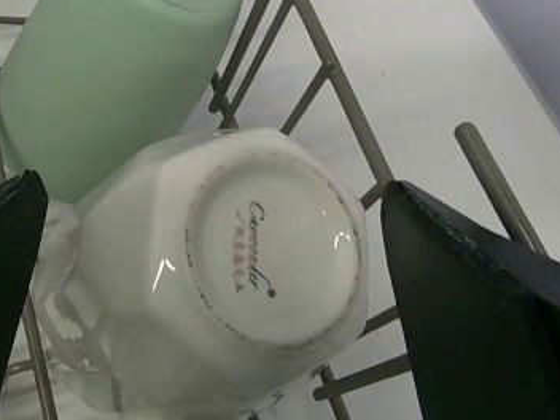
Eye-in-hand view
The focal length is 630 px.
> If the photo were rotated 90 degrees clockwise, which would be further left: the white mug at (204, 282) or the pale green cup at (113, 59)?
The white mug
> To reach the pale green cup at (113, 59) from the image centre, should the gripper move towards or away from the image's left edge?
Towards
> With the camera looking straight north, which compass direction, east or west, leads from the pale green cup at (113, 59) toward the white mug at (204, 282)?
East
